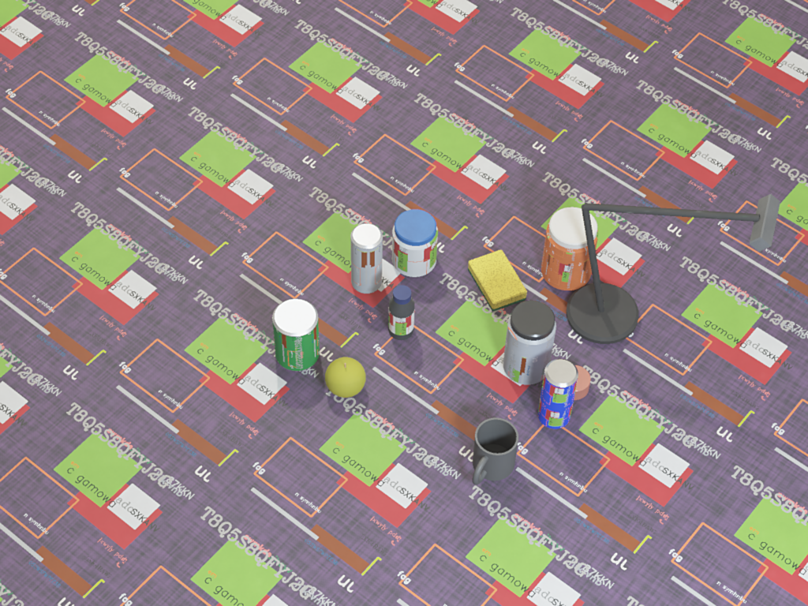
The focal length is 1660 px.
Q: I'd like to know the distance between the point at [548, 263] and the mug at pixel [494, 450]. A rough figure will do. Don't use digits.
A: One foot
Q: I'd like to know the distance between the jar at pixel [567, 250] and the bottle at pixel [401, 313]. A rough figure will do. Don't use digits.
A: One foot
Q: I'd like to know the distance between the point at [330, 374] and the point at [169, 357]. A rough figure will do. Don't use digits.
A: One foot
Q: Let me know the depth of the point at [548, 263]. A rough figure will do. Don't use digits.
A: Nine feet
Q: depth from camera for the point at [599, 293]
A rough figure will do. Don't use digits.
A: Nine feet
